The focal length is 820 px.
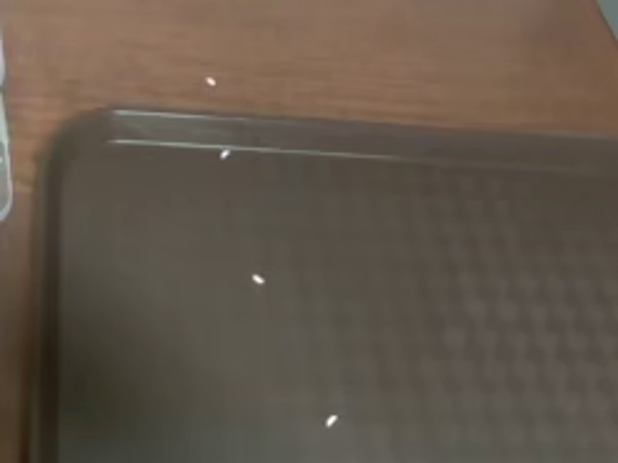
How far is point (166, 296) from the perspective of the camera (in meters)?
0.415

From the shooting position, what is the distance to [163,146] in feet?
1.545

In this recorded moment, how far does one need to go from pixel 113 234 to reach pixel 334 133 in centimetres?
15.4

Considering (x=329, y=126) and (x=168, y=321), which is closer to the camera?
(x=168, y=321)

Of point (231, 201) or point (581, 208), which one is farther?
point (581, 208)

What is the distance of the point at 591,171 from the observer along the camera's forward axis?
563 mm

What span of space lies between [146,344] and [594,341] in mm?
247

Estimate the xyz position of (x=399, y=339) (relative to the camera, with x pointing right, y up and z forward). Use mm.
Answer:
(44, -57, 446)

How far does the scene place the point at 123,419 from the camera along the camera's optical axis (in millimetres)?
372

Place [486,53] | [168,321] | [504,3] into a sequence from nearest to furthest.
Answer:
[168,321], [486,53], [504,3]

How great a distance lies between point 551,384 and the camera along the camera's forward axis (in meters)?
0.460

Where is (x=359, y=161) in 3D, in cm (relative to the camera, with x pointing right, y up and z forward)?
(2.7, 4.2, 50.9)

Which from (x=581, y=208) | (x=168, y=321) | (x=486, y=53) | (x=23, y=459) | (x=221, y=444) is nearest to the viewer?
(x=23, y=459)

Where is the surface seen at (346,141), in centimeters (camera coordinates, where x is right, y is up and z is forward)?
(2.0, 5.4, 51.0)

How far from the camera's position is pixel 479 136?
54.1cm

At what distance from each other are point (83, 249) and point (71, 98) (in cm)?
10.8

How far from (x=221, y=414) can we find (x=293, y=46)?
0.267m

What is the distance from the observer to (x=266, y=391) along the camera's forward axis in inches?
15.93

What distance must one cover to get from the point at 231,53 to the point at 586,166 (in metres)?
0.235

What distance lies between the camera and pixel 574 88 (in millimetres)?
607

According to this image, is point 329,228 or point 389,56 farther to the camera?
point 389,56

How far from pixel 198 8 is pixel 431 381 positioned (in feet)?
0.937

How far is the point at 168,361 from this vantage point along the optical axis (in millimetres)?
396
